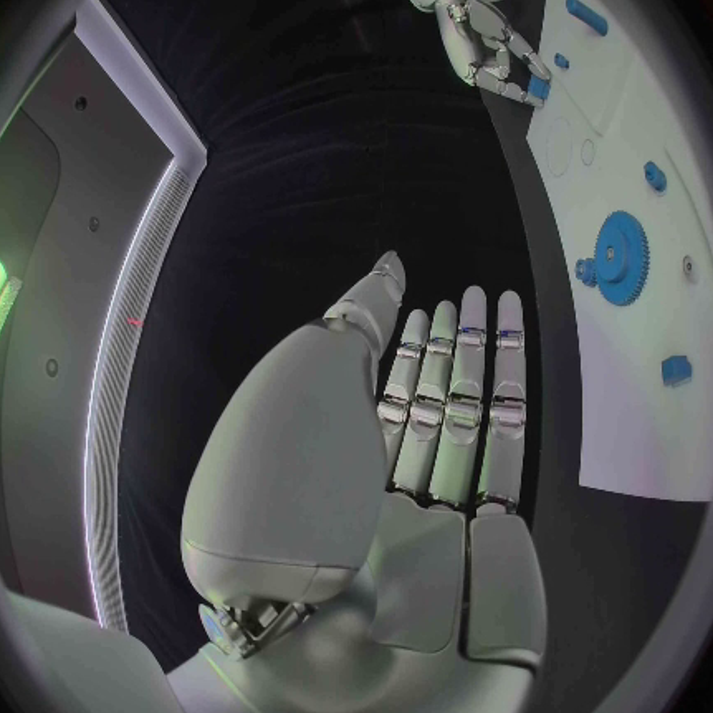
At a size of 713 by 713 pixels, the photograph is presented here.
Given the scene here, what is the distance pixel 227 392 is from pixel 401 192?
865mm

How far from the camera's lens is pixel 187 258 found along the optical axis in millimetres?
947

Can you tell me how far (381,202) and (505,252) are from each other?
45.5 cm

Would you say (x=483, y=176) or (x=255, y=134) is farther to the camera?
(x=255, y=134)

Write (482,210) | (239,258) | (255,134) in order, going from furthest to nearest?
1. (255,134)
2. (239,258)
3. (482,210)

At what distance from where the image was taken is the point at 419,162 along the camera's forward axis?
0.77 meters

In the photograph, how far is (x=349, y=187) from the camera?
0.81 meters

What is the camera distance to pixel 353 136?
2.876 ft

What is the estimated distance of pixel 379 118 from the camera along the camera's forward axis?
874 mm

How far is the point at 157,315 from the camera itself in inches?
36.04

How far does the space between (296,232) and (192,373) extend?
626mm

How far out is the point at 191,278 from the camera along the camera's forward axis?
0.90 meters

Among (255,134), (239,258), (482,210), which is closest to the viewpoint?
(482,210)

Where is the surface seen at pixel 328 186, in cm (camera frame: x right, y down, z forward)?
(-11.1, -56.4, 83.3)

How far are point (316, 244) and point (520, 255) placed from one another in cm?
69.8

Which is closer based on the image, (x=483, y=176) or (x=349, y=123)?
(x=483, y=176)

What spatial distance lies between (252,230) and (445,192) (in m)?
0.80

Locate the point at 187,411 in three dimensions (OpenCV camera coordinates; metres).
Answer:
(-0.683, 0.178, 0.755)

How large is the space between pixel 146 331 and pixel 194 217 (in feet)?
1.95

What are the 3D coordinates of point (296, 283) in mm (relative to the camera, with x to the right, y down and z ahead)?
(-206, -204, 760)

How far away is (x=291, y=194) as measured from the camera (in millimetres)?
869

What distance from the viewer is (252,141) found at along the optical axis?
1069 mm
